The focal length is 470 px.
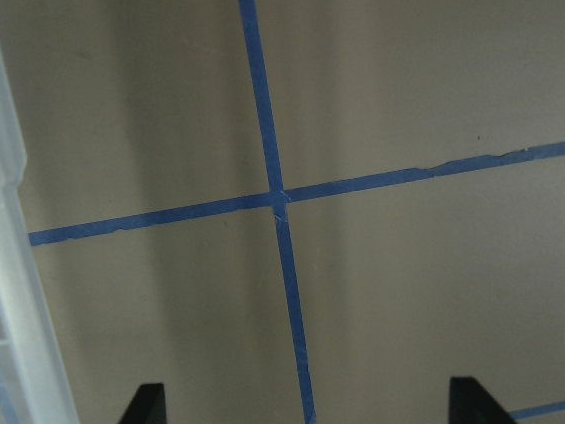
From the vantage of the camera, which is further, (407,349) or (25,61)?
(407,349)

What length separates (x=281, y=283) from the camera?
1.170 feet

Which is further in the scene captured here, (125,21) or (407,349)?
(407,349)

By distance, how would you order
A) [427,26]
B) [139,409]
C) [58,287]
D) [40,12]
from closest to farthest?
1. [139,409]
2. [40,12]
3. [427,26]
4. [58,287]

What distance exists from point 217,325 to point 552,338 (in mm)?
284

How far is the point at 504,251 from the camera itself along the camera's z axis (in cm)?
37.0

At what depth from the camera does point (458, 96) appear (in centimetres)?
33.0

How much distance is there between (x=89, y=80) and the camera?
29.9 centimetres

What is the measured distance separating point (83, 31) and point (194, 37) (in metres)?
0.068

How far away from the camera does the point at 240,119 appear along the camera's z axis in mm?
318

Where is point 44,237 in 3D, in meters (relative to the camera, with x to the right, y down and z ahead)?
(-0.168, 0.018, 0.325)

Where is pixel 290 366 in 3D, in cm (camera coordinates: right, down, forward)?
(0.7, 12.6, 37.9)

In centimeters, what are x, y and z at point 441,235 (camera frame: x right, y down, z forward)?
(12.1, 1.8, 36.0)

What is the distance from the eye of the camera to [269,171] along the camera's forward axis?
330 millimetres

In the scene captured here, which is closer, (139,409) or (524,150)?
(139,409)

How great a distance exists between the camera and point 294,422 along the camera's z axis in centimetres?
39.6

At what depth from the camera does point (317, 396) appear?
39.1cm

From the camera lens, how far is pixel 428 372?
0.396m

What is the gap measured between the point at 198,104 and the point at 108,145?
0.217ft

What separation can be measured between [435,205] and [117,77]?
0.789 ft

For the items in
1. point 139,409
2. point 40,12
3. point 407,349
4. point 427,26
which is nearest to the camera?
point 139,409

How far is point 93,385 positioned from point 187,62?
25.7 centimetres

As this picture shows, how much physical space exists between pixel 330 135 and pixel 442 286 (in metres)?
0.153
